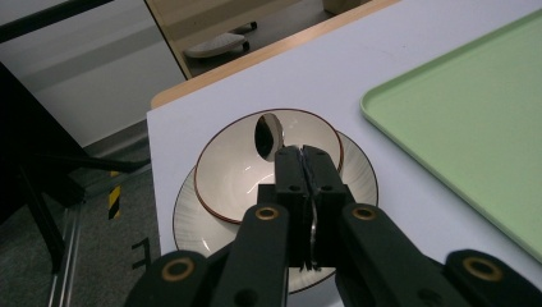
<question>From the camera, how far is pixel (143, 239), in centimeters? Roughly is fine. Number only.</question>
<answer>104</answer>
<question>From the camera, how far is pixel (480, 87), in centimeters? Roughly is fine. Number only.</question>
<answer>30</answer>
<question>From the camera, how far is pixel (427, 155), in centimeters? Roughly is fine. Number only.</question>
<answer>26</answer>
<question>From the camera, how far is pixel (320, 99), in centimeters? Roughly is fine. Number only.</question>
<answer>36</answer>
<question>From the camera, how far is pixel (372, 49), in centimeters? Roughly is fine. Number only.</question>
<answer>41</answer>
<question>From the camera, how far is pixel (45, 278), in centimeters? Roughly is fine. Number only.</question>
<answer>103</answer>
